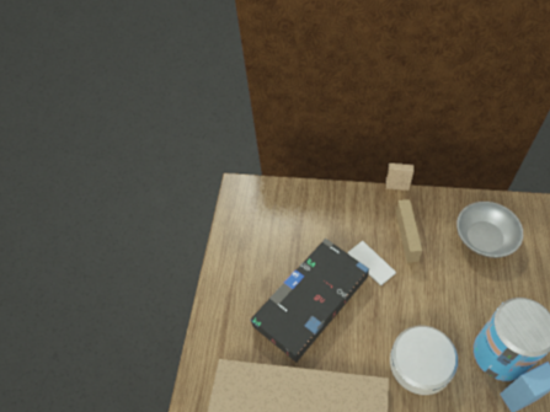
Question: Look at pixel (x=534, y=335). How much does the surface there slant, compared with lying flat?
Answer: 0 deg

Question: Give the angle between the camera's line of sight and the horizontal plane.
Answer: 55 deg

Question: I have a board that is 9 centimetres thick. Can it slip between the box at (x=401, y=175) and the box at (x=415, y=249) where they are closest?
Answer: no

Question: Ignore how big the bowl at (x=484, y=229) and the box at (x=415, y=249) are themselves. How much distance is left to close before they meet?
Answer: 6 centimetres

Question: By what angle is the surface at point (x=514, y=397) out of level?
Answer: 90 deg

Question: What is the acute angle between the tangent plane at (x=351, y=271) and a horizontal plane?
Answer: 0 deg

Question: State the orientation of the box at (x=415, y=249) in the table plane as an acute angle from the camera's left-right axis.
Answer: 87 deg

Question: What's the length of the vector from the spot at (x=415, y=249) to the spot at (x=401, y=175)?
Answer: 13 centimetres

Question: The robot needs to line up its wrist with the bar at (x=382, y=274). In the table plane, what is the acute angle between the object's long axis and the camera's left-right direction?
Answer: 52 deg

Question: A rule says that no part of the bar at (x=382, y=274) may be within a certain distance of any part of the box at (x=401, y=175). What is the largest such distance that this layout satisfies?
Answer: 11 centimetres

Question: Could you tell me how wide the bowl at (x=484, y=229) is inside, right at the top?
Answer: 9 centimetres

